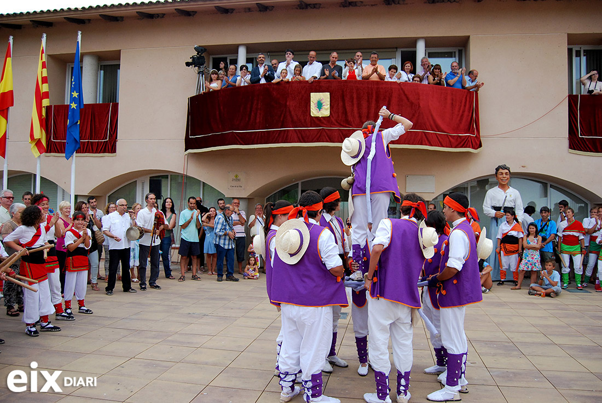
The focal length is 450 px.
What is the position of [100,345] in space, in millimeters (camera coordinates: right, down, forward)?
(-2484, 1786, 5547)

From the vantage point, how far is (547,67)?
37.0 ft

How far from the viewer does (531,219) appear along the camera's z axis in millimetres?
10891

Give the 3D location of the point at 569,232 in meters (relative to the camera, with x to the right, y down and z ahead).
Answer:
(6.28, 0.72, 10.48)

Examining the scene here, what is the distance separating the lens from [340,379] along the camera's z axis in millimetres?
4641

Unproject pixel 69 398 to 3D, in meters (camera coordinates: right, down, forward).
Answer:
(-2.09, 1.78, 4.05)

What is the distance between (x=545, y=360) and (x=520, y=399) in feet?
4.73

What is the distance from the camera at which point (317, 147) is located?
11898mm

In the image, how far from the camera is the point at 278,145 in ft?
35.9

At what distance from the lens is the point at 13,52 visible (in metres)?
14.2

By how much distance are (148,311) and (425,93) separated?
7.71m

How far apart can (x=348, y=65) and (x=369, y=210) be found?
692 centimetres

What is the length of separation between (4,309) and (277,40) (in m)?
9.06

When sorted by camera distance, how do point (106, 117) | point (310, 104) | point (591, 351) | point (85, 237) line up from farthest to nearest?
point (106, 117), point (310, 104), point (85, 237), point (591, 351)

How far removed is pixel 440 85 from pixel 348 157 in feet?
22.0

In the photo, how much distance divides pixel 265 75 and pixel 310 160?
2.48 m

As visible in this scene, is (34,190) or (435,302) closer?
(435,302)

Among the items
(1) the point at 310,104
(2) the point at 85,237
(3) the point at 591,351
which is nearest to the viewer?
(3) the point at 591,351

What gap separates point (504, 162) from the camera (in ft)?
37.0

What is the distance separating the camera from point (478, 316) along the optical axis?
24.7ft

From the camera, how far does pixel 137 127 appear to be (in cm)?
1319

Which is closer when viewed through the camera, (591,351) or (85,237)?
(591,351)

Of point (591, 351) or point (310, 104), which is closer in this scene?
point (591, 351)
